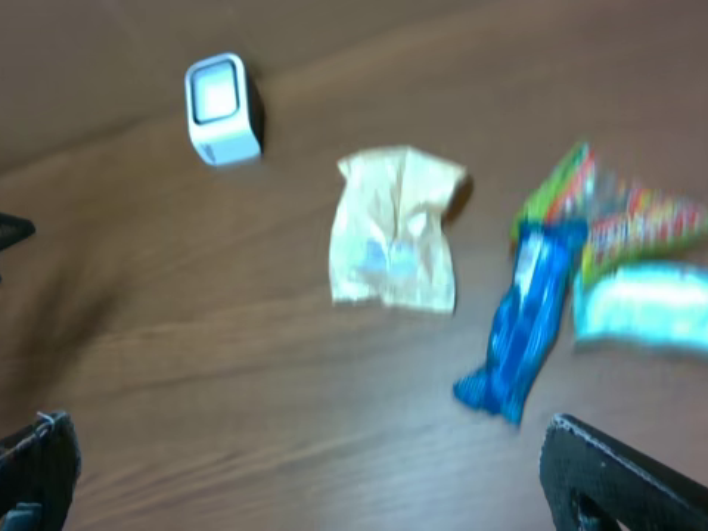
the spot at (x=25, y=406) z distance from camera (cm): 59.6
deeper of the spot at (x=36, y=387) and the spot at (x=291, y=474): spot at (x=36, y=387)
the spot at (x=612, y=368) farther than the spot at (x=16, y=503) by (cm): 36.8
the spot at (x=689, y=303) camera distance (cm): 41.6
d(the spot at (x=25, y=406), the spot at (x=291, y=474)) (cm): 39.6
